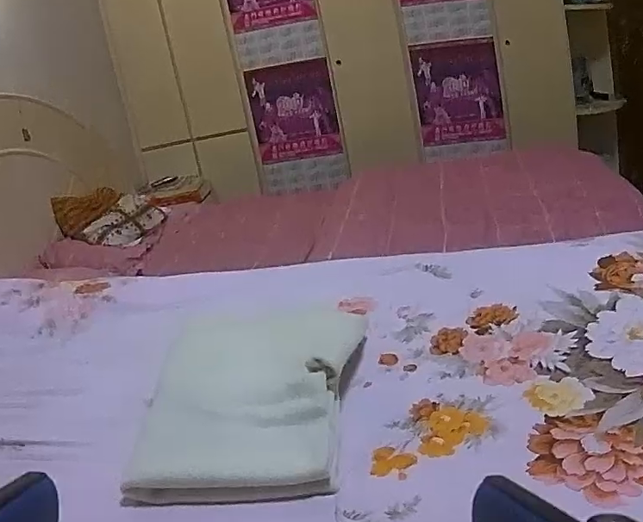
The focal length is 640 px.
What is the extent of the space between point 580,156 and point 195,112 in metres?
1.740

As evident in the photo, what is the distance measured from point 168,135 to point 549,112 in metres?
1.807

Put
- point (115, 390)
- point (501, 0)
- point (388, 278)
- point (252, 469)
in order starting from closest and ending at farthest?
point (252, 469), point (115, 390), point (388, 278), point (501, 0)

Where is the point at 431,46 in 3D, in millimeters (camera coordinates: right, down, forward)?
(499, -967, 2755)

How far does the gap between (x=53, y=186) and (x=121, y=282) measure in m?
1.457

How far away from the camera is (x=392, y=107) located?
2878 millimetres

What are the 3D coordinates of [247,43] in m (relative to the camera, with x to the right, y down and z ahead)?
(-0.323, -1.005, 2.824)

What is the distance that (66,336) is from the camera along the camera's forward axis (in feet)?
2.719

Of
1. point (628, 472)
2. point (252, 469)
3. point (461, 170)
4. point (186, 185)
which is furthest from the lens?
point (186, 185)

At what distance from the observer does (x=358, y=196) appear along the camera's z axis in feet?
7.082

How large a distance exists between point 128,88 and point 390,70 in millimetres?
1243

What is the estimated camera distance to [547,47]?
269.5cm

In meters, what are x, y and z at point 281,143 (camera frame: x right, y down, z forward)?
(-0.183, -0.554, 2.984)

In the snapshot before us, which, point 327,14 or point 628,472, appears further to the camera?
point 327,14

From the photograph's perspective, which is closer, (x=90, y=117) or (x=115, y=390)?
(x=115, y=390)

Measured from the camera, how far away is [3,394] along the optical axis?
708 mm

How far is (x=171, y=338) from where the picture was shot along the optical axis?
78.1 cm

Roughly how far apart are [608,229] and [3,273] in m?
1.780

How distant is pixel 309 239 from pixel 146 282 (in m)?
1.039

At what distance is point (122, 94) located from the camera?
2.954 metres

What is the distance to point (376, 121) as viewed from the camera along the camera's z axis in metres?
2.908

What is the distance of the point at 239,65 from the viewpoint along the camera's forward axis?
2868 millimetres
